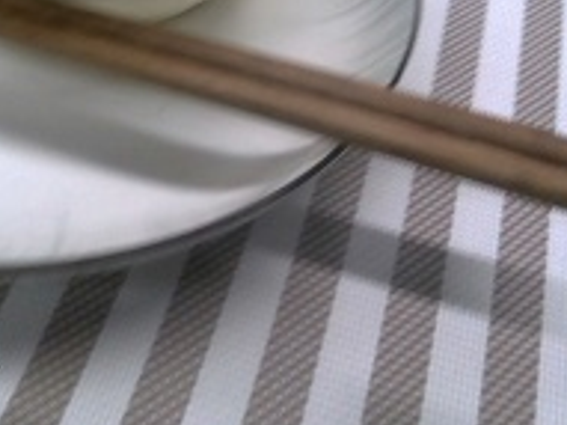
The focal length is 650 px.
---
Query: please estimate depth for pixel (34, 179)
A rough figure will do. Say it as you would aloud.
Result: fourteen centimetres
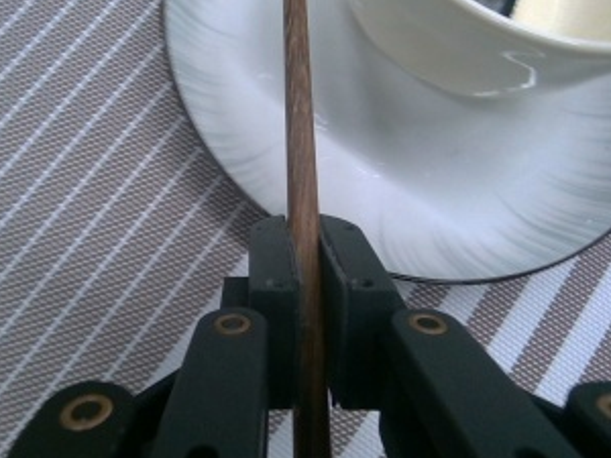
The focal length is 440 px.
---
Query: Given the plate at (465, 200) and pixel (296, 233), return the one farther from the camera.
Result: the plate at (465, 200)
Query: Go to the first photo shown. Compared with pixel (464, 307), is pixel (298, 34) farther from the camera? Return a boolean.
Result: true
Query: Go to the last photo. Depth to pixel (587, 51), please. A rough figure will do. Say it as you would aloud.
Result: eleven centimetres
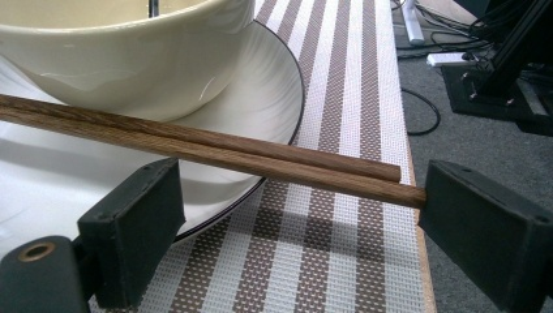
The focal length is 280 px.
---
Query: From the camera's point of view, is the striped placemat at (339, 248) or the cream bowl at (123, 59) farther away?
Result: the striped placemat
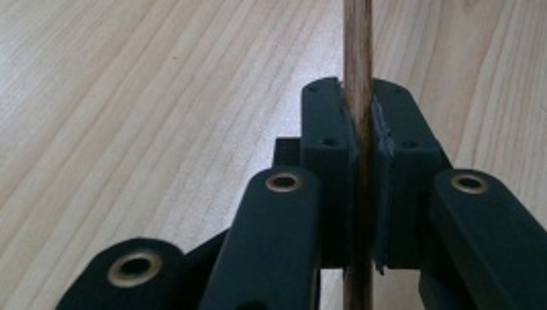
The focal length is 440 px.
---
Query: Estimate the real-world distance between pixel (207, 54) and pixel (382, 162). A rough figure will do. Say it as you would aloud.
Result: twelve centimetres
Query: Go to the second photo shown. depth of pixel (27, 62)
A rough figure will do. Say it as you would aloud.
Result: sixteen centimetres
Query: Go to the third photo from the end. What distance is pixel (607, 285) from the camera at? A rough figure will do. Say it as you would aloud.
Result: eighteen centimetres
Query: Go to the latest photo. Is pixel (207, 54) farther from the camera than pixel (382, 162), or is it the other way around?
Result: pixel (207, 54)
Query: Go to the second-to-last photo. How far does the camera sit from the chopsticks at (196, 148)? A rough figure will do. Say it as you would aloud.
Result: nine centimetres
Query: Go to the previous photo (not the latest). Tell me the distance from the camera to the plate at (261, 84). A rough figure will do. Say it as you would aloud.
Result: seventeen centimetres
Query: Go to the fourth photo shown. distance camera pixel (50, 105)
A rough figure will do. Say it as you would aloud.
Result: eighteen centimetres
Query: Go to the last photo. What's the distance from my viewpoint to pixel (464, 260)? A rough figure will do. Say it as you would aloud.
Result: six centimetres
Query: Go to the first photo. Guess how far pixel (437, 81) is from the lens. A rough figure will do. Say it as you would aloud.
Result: eighteen centimetres
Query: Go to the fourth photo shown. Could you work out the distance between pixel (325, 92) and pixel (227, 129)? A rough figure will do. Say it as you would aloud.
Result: six centimetres
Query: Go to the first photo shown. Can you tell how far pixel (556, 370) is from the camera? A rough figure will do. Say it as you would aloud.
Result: fourteen centimetres
